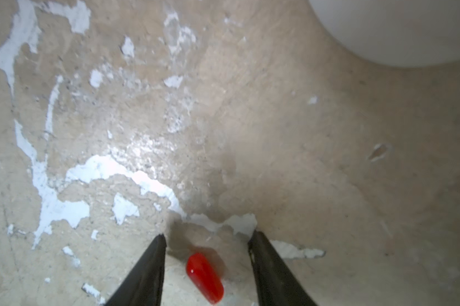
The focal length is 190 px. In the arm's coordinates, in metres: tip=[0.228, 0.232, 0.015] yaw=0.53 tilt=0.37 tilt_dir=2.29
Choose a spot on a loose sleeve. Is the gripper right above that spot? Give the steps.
Loose sleeve: at (205, 277)
Going straight down, the gripper lands at: (209, 239)
Gap right in the picture ≈ -0.002 m
Gap up in the picture ≈ -0.015 m
Picture right, in the arm's axes = (cos(yaw), sin(yaw)) = (cos(0.53), sin(0.53)) = (0.863, 0.506)
Picture up, in the arm's axes = (-sin(yaw), cos(yaw)) = (-0.506, 0.863)
Move = gap right · picture right + gap up · picture up = -0.002 · (0.863, 0.506) + (-0.015) · (-0.506, 0.863) = (0.006, -0.014) m
Target = tip + move = (0.228, 0.232) + (0.006, -0.014) = (0.234, 0.218) m
Distance to move = √(0.006² + (-0.014)²) = 0.015 m
Lined up (within 0.02 m)? 0.015 < 0.02, so yes
